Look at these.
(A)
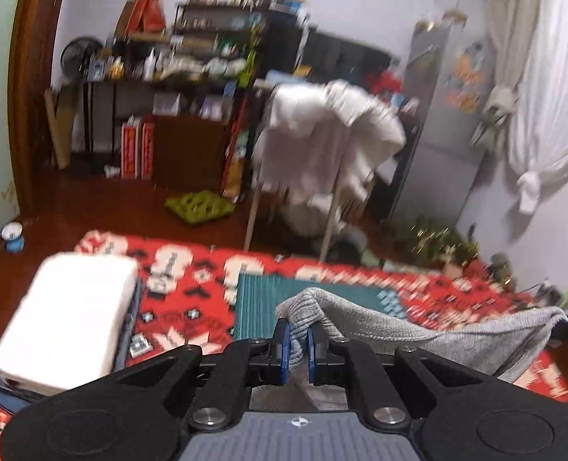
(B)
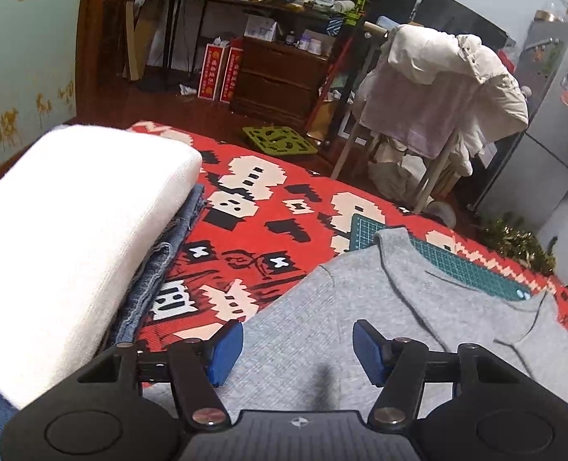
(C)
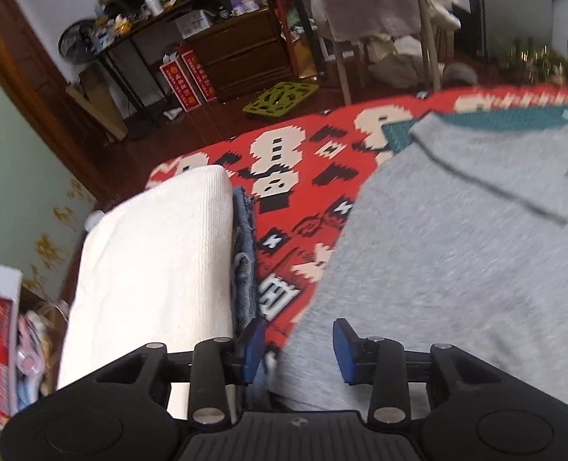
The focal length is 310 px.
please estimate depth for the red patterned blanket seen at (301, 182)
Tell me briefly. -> About 1.0 feet.
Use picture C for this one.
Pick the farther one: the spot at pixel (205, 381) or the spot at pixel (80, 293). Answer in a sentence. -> The more distant is the spot at pixel (80, 293).
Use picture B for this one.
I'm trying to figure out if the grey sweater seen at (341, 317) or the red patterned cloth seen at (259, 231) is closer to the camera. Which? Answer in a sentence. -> The grey sweater is in front.
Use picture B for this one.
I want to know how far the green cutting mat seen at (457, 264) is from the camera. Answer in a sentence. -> The green cutting mat seen at (457, 264) sits about 1.1 feet away.
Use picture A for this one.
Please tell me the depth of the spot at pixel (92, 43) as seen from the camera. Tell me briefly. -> Roughly 5.3 feet.
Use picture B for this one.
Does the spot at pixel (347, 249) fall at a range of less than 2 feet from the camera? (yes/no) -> Yes.
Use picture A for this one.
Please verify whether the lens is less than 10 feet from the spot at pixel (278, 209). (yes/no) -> Yes.
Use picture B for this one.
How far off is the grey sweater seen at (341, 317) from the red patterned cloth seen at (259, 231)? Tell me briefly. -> ~0.4 feet
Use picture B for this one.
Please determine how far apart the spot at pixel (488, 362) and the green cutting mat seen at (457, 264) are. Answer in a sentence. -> The distance is about 1.0 feet.
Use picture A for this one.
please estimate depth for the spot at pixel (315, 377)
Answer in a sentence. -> The spot at pixel (315, 377) sits about 0.3 feet away.
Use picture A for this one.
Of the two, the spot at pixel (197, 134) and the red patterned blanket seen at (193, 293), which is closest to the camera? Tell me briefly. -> The red patterned blanket seen at (193, 293), it seems.
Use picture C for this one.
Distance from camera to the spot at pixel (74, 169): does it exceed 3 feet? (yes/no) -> Yes.
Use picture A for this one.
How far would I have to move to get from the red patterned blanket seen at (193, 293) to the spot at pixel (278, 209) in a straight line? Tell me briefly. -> Roughly 4.8 feet in a straight line.
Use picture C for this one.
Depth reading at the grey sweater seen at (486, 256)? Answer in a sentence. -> Its depth is about 0.6 feet.
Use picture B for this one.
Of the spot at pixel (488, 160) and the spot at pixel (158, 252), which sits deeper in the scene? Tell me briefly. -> Looks like the spot at pixel (488, 160).
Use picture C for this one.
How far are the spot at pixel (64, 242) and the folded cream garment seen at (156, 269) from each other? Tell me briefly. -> Somewhere around 4.6 feet.
